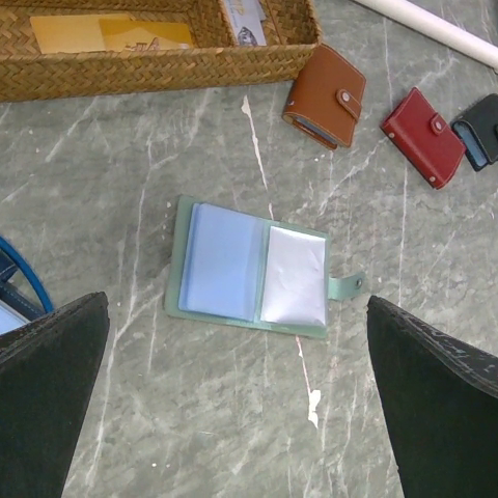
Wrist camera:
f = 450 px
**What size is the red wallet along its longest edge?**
About 106 mm.

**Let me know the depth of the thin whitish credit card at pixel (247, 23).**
About 467 mm.

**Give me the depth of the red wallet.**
About 526 mm.

